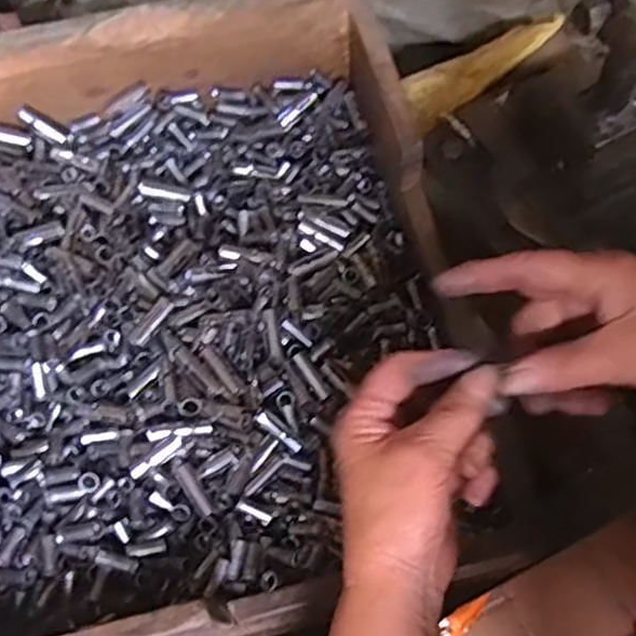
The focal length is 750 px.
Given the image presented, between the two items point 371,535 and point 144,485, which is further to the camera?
point 144,485

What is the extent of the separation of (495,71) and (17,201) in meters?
0.412

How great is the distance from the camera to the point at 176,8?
59.0cm

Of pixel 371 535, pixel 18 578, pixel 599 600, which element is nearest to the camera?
pixel 371 535

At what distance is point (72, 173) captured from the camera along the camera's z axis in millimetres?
618

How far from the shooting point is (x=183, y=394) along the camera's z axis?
0.491 metres

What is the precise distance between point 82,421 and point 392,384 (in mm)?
225

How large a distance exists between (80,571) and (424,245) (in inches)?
12.61

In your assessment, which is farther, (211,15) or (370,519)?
(211,15)

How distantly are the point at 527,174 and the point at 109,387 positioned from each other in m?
0.332

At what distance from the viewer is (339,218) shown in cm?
59.3

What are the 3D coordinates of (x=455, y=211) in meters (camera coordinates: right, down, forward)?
(0.104, -0.077, 0.596)

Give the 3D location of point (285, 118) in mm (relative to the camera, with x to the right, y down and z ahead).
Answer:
(-26, -156, 643)

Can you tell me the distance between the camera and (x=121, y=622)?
39.3 cm

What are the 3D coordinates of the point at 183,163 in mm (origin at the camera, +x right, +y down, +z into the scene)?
(-107, -118, 627)

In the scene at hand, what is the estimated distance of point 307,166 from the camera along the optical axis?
621 mm

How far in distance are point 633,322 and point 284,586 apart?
0.239 m

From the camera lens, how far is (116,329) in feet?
1.770

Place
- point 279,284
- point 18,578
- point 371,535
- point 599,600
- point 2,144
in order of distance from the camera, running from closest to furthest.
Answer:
point 371,535, point 18,578, point 279,284, point 2,144, point 599,600

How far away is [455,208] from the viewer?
1.955ft

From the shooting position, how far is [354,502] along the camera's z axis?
14.05 inches

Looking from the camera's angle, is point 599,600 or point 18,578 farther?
point 599,600

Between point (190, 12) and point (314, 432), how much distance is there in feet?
1.036
